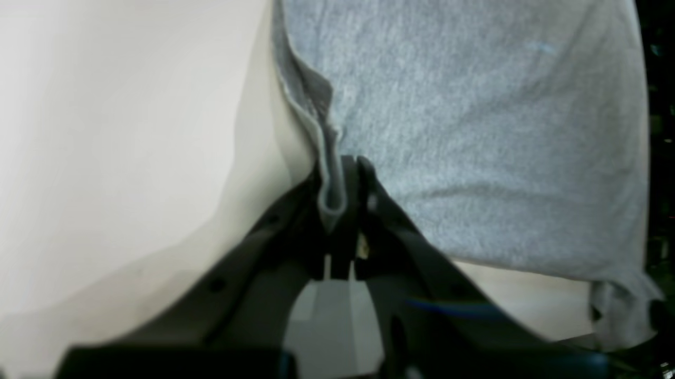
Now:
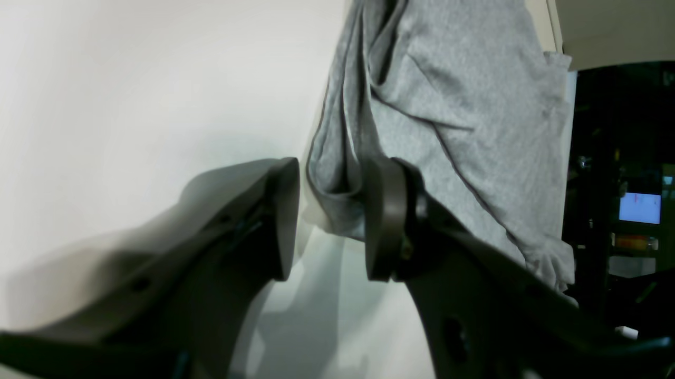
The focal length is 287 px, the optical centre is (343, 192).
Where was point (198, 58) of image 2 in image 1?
out of view
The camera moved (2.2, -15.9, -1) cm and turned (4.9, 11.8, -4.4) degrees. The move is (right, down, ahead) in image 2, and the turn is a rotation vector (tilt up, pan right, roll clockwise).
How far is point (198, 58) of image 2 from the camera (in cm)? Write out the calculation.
In image 1: out of view, so can't triangulate
Estimated depth ≈ 10.1 cm
